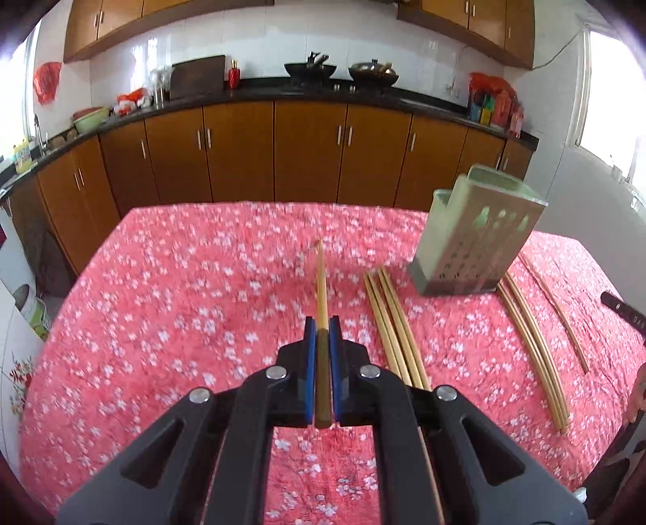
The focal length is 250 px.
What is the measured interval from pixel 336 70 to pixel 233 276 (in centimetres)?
179.8

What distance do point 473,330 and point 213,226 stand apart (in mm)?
364

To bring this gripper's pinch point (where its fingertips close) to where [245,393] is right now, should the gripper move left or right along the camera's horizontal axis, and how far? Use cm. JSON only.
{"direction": "left", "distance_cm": 2.3}

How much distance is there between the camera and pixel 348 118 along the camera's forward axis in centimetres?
115.9

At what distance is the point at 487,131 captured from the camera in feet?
3.96

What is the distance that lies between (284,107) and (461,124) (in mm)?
1069

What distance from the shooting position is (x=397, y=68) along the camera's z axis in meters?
1.38

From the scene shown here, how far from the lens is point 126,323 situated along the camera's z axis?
0.650 ft

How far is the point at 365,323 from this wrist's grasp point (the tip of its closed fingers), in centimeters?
11.7

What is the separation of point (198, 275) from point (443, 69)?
2.23 metres

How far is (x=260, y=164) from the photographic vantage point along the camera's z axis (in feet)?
4.19

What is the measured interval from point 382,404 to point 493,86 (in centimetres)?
229.9

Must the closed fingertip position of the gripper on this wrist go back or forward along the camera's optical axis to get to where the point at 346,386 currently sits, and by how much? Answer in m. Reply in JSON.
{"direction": "back", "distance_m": 0.056}

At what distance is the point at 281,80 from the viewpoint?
1.37 m

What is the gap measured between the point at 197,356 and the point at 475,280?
12.28 inches

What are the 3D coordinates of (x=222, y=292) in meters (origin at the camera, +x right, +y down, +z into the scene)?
(-0.106, 0.031, 0.249)

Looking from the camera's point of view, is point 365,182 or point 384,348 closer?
point 384,348

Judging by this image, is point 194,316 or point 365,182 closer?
point 194,316

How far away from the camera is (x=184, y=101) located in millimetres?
1018

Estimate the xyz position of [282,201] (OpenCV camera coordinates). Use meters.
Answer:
(-0.240, -0.378, 1.461)

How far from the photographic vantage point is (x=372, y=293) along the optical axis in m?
0.26

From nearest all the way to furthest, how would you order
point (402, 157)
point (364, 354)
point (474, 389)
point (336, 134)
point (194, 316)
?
point (364, 354) < point (474, 389) < point (194, 316) < point (336, 134) < point (402, 157)

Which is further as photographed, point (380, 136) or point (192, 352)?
point (380, 136)

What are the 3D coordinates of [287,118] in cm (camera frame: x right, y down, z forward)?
(-17.9, -75.4, 112.9)

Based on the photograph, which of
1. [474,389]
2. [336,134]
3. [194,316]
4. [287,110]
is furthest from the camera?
[336,134]

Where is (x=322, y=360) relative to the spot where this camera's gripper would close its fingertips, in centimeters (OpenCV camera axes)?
(0.1, 0.7, -2.8)

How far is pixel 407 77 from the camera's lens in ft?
4.68
